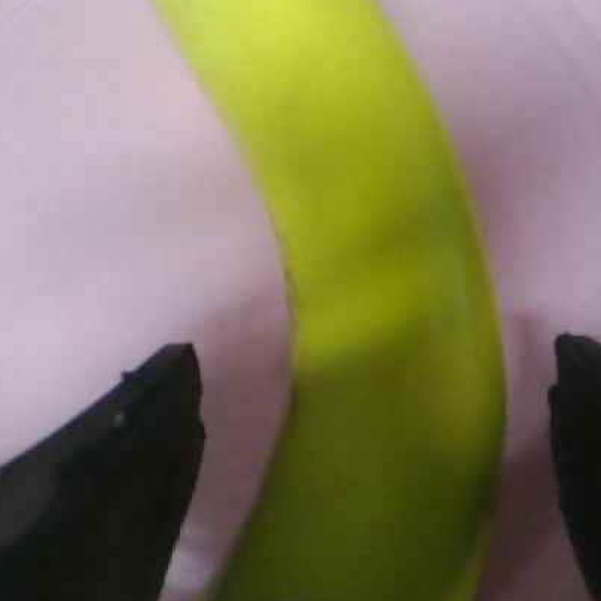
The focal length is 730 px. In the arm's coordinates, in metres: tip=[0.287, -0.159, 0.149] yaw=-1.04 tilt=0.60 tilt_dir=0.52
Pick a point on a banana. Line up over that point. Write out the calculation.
Banana: at (356, 262)
Going straight down, the gripper lands at: (365, 423)
Error right in the image ~ -0.003 m
Error up in the image ~ 0.030 m
Image right, in the arm's axes = (cos(yaw), sin(yaw)) = (cos(-1.04), sin(-1.04)) = (0.506, -0.862)
Image up, in the arm's axes = (-sin(yaw), cos(yaw)) = (0.862, 0.506)
Move = error right * image right + error up * image up = -0.003 * (0.506, -0.862) + 0.030 * (0.862, 0.506) = (0.024, 0.018) m
New position = tip + move = (0.287, -0.159) + (0.024, 0.018) = (0.311, -0.141) m
Distance to move = sqrt(0.024**2 + 0.018**2) = 0.030 m
Lined up already (within 0.02 m)? 0.030 >= 0.02, so no
